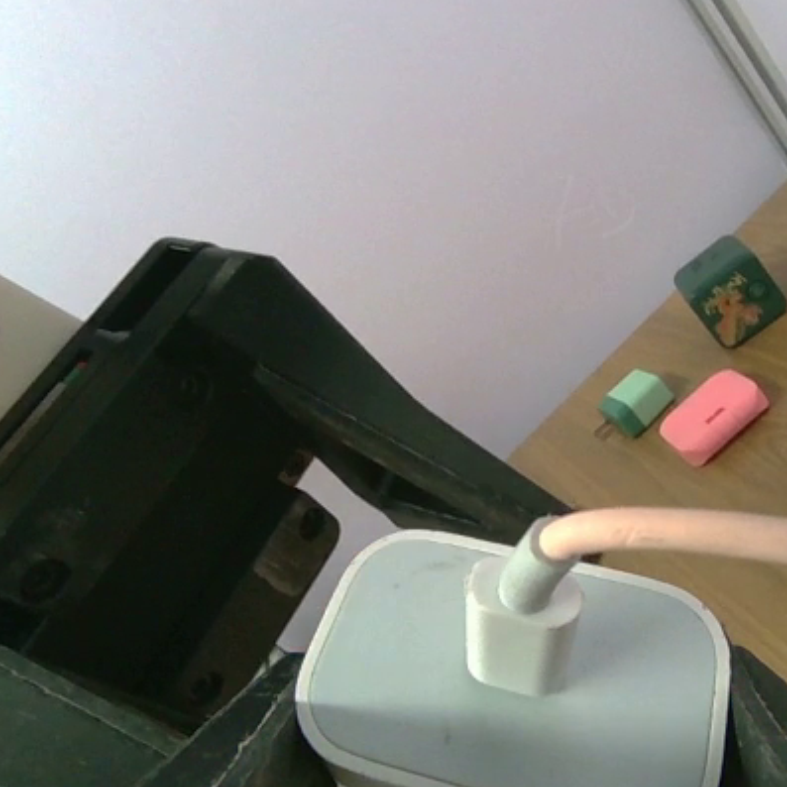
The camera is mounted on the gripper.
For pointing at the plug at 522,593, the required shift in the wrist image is up.
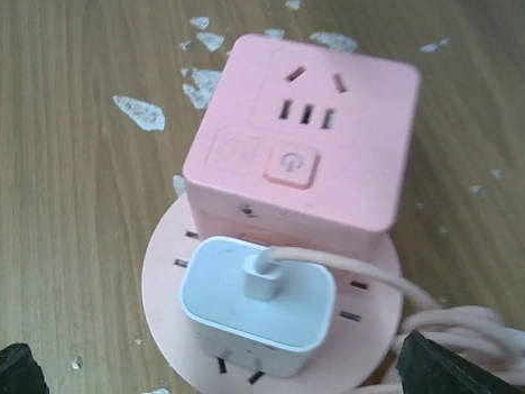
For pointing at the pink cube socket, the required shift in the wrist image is up.
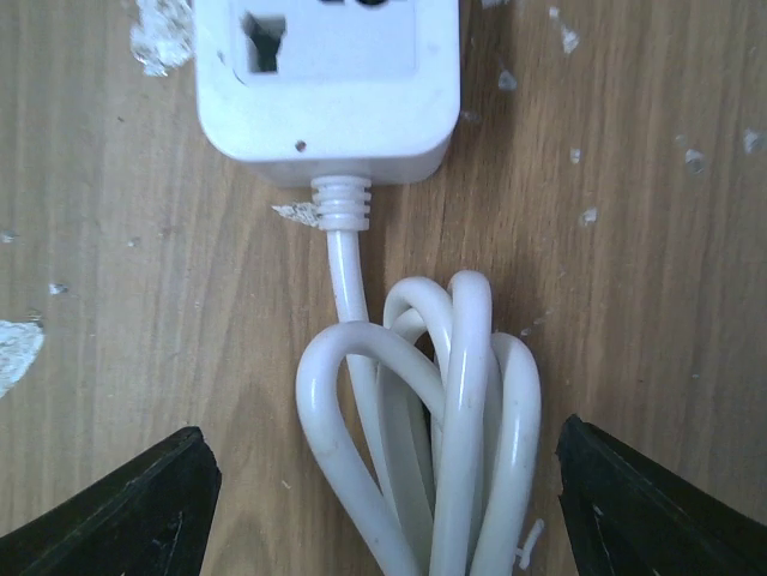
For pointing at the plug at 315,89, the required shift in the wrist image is up.
